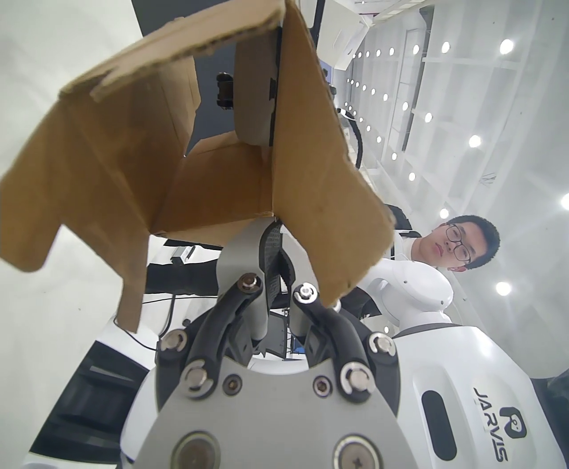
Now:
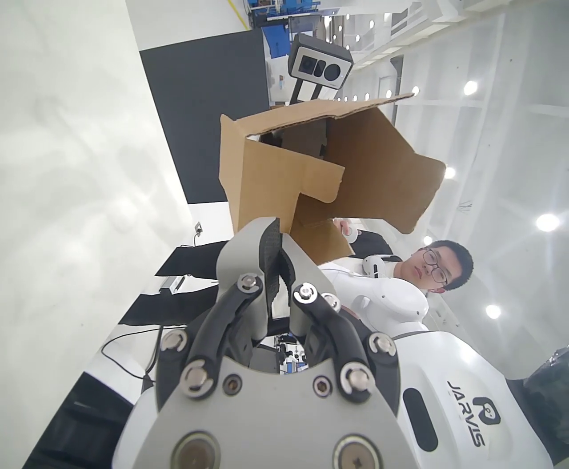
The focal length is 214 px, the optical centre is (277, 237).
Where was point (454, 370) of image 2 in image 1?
[480, 374]
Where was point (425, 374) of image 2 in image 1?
[448, 376]
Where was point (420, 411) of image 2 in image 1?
[440, 417]
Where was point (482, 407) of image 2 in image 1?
[508, 418]
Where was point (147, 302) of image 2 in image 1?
[158, 271]
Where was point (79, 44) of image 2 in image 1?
out of view
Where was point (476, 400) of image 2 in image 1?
[503, 411]
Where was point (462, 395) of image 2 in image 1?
[489, 404]
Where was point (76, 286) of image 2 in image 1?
[68, 270]
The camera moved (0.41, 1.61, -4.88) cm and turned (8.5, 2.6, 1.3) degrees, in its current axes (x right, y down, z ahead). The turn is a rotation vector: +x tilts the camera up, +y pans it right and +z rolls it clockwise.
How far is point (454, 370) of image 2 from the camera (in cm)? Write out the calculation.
Match in image 1: (480, 374)
Lens distortion: too large to triangulate
Depth ~ 26.9 cm
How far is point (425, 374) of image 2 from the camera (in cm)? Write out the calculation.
Match in image 1: (448, 376)
Lens distortion: too large to triangulate
Depth ~ 27.1 cm
